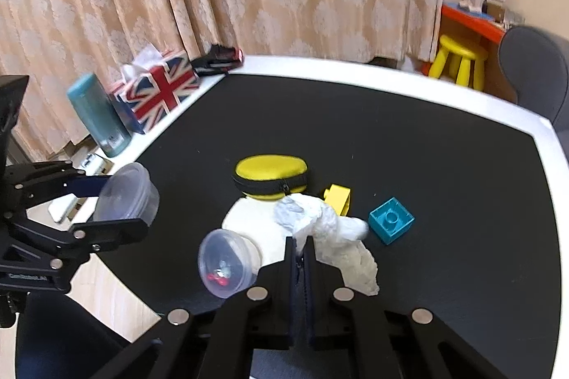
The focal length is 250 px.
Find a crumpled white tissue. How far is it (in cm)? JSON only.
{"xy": [336, 240], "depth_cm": 13.9}
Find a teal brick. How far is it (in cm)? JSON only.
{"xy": [390, 220], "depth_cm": 23.1}
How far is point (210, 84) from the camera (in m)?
0.498
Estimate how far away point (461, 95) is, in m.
0.381
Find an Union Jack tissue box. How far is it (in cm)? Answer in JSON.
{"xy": [160, 88], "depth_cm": 40.4}
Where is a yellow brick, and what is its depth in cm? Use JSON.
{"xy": [338, 198], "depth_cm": 23.5}
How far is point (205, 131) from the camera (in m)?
0.384
